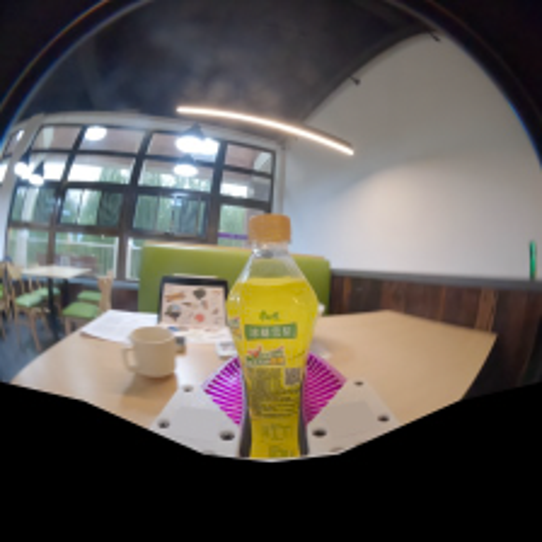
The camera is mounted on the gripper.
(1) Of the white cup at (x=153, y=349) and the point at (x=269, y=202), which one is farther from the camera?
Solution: It's the point at (x=269, y=202).
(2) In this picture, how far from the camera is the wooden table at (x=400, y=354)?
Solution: Depth: 44.0 centimetres.
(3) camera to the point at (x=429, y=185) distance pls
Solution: Its depth is about 98.3 centimetres.
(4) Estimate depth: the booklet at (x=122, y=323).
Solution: It's 49.5 centimetres away.
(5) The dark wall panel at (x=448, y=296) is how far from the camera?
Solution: Approximately 68.3 centimetres.
